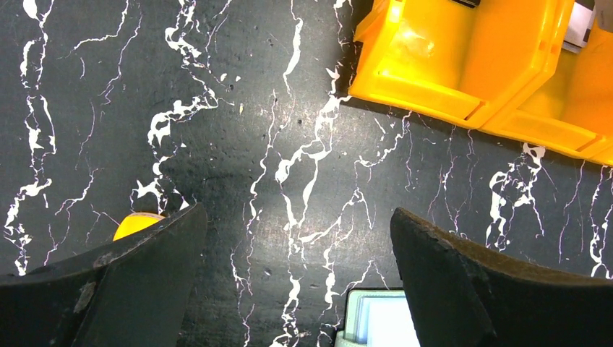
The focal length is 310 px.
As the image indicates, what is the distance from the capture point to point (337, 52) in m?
0.272

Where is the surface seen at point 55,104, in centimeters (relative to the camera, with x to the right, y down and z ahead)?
(-18.8, -5.5, 23.7)

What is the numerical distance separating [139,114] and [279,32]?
133 mm

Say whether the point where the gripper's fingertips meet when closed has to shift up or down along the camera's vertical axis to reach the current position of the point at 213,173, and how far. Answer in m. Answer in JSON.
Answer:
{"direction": "up", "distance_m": 0.021}

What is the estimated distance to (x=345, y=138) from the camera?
0.918ft

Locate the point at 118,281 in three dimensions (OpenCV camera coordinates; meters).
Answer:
(-0.047, 0.027, 0.081)

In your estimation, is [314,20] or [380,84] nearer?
[380,84]

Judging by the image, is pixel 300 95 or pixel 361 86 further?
pixel 300 95

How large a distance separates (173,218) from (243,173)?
14.4 cm

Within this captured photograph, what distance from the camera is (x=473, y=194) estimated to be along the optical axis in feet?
1.010

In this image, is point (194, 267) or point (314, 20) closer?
point (194, 267)

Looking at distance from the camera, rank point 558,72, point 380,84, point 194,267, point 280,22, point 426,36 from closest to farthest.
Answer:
point 194,267 → point 380,84 → point 280,22 → point 426,36 → point 558,72

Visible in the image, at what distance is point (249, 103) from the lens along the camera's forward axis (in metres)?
0.263

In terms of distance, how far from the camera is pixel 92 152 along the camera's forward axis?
0.800 feet

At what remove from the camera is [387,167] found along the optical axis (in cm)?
28.9

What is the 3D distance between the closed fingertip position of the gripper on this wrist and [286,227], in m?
0.131

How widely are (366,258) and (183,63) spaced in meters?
0.233

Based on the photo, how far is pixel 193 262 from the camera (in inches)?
5.36

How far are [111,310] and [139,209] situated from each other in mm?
195

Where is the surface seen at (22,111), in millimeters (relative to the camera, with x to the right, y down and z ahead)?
(-211, -49, 233)

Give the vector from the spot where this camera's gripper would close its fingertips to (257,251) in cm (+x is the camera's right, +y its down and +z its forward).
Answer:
(-3.6, 4.8, 12.5)

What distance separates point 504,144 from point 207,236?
298 millimetres

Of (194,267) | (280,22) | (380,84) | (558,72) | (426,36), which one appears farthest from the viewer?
(558,72)

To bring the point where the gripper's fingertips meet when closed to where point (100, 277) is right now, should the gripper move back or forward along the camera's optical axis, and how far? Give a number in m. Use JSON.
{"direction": "back", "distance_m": 0.076}

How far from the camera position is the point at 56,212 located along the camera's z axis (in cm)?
24.3

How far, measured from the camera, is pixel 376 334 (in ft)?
0.945

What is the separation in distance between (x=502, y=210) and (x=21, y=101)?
43.4cm
